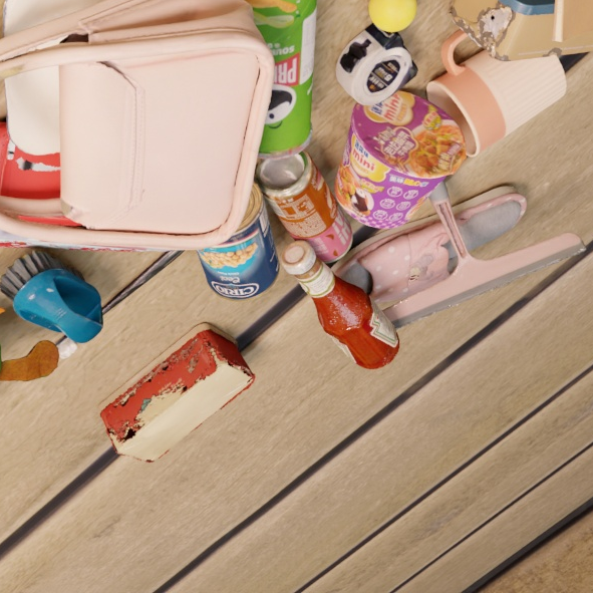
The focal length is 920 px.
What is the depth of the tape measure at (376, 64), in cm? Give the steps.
Opposite edges: (340, 85), (401, 36)
True size ~ 7.0 cm
Size in the image = sqrt((401 - 340)**2 + (85 - 36)**2) = 78 px
Depth = focal length * true size / size in the image = 920 * 7.0 / 78 = 82.6 cm
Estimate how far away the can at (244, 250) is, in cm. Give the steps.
Opposite edges: (255, 182), (254, 296)
True size ~ 10.8 cm
Size in the image = sqrt((255 - 254)**2 + (296 - 182)**2) = 114 px
Depth = focal length * true size / size in the image = 920 * 10.8 / 114 = 87.2 cm
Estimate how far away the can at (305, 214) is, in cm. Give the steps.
Opposite edges: (276, 157), (336, 261)
True size ~ 11.9 cm
Size in the image = sqrt((336 - 276)**2 + (261 - 157)**2) = 120 px
Depth = focal length * true size / size in the image = 920 * 11.9 / 120 = 91.2 cm
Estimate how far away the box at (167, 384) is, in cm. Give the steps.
Opposite edges: (112, 445), (236, 346)
True size ~ 18.0 cm
Size in the image = sqrt((236 - 112)**2 + (445 - 346)**2) = 159 px
Depth = focal length * true size / size in the image = 920 * 18.0 / 159 = 104.2 cm
